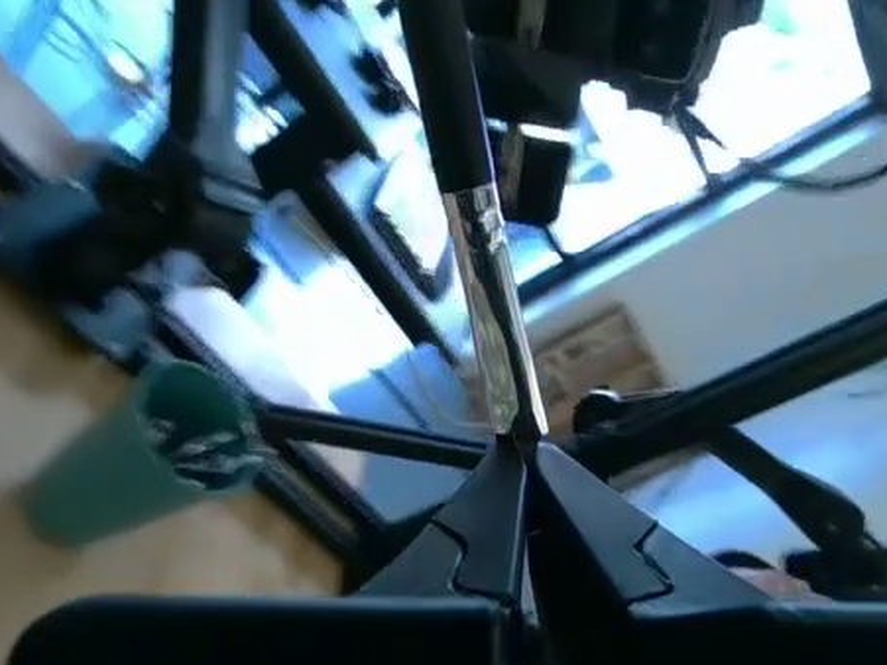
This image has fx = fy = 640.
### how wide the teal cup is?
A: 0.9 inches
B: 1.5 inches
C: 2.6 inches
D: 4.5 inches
C

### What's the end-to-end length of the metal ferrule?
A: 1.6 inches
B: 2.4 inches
A

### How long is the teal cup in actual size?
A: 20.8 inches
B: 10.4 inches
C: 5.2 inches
C

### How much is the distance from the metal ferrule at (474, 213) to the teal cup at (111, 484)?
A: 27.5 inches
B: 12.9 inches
B

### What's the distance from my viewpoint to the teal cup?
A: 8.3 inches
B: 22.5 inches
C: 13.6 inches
C

